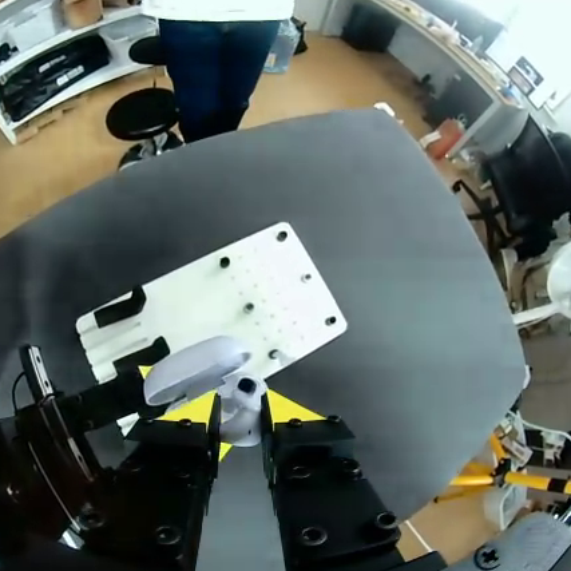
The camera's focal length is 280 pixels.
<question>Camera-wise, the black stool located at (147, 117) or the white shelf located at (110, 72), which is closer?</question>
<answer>I'd say the black stool.</answer>
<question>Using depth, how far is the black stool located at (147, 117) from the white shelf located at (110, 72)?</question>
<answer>That's roughly 0.958 m.</answer>
